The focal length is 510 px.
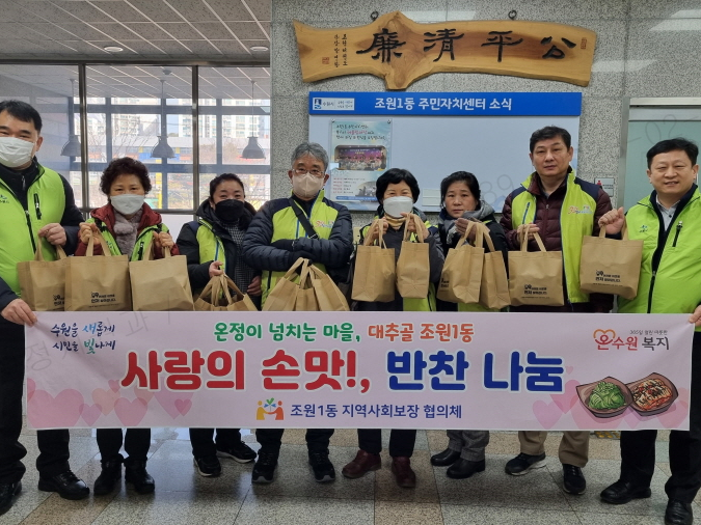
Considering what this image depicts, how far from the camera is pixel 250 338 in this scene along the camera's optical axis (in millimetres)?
2175

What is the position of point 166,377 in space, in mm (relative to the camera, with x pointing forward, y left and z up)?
(2184, 797, -497)

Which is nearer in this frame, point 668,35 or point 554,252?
point 554,252

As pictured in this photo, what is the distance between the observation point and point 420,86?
3.62m

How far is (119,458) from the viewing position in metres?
2.51

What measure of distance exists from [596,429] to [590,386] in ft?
0.61

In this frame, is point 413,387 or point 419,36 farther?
point 419,36

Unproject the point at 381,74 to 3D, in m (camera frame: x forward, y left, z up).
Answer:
(3.60, -0.22, 1.34)

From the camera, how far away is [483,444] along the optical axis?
270cm

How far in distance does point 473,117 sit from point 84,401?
299 centimetres

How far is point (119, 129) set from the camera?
22.0ft

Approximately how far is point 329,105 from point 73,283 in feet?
7.23

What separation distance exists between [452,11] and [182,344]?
9.53 feet

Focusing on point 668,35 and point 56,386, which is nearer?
point 56,386

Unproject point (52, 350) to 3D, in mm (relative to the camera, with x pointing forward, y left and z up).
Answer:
(2153, 1276, -375)

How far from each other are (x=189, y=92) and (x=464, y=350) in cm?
579

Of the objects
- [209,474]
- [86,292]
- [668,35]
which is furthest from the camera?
[668,35]

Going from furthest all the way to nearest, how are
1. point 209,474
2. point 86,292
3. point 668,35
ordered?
point 668,35
point 209,474
point 86,292

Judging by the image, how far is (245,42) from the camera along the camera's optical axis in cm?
581

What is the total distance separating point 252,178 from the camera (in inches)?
268

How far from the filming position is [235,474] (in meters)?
2.68

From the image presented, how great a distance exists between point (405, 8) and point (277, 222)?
2.03 meters

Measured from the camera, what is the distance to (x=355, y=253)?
2.29 m
